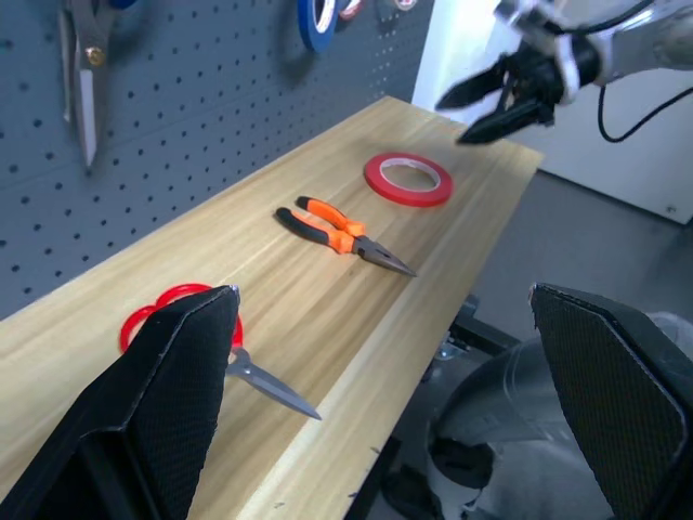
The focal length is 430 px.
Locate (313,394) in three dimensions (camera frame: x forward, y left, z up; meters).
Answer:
(0.312, 0.024, -0.096)

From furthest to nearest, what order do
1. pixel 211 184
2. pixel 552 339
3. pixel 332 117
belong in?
1. pixel 332 117
2. pixel 211 184
3. pixel 552 339

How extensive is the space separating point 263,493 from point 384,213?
12.54 inches

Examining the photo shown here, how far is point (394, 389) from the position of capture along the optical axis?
1.072 feet

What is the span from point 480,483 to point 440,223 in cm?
36.2

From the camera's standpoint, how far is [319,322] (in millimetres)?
362

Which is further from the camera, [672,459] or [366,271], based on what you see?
[366,271]

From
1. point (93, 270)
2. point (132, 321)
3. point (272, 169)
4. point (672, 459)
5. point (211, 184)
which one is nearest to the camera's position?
point (672, 459)

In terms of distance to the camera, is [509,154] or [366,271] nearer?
[366,271]

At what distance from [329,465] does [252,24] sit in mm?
385

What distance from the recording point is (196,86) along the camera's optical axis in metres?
0.38

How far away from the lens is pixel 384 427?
30.4 cm

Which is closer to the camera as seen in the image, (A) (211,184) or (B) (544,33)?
(B) (544,33)

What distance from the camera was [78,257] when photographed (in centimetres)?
35.5

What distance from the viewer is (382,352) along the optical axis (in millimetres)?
349

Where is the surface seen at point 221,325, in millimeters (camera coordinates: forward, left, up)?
(93, 27, -13)

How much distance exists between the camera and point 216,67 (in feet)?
1.27

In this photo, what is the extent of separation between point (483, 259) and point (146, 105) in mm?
352

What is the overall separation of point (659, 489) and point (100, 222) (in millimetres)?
396

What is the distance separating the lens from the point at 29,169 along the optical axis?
0.941 ft

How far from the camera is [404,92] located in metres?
0.82

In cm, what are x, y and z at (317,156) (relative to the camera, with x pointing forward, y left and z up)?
(56.5, 3.8, 14.2)

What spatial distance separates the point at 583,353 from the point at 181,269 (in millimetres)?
359
